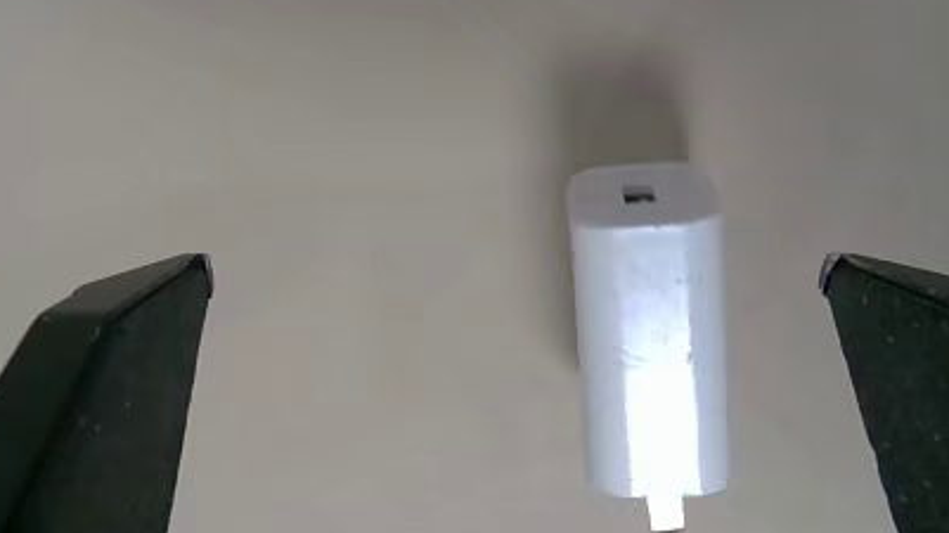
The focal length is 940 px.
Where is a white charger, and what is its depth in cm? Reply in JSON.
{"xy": [651, 332], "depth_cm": 14.1}
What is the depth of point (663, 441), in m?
0.145
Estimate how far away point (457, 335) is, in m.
0.170
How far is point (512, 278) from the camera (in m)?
0.168
